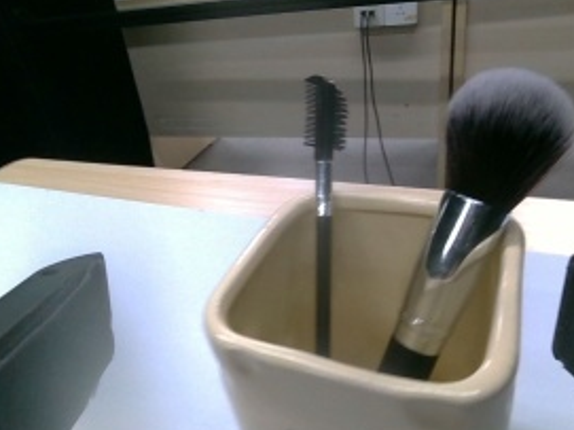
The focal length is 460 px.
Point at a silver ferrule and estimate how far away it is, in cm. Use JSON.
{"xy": [469, 223], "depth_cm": 13.5}
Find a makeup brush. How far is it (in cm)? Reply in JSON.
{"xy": [513, 115], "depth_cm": 12.3}
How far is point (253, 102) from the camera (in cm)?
157.4
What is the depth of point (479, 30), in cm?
121.4
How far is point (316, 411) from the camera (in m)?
0.115
